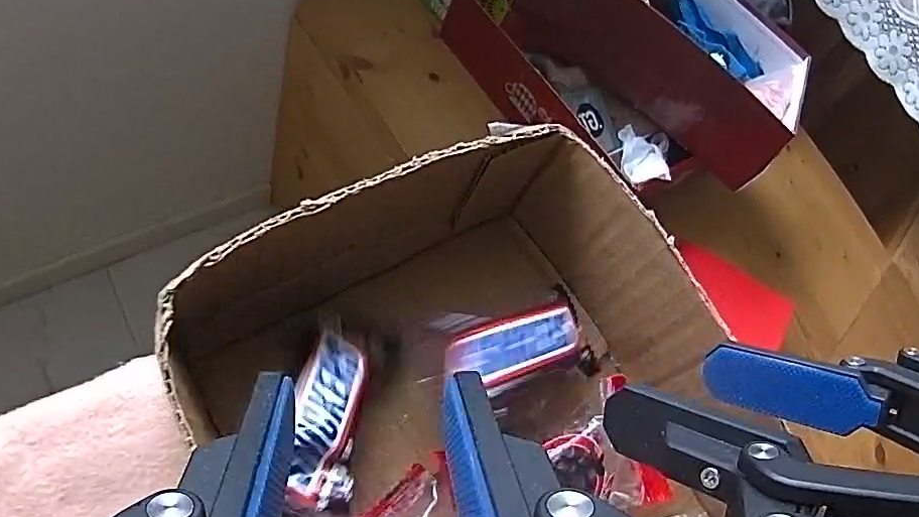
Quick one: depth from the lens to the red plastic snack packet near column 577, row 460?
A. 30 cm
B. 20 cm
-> B.
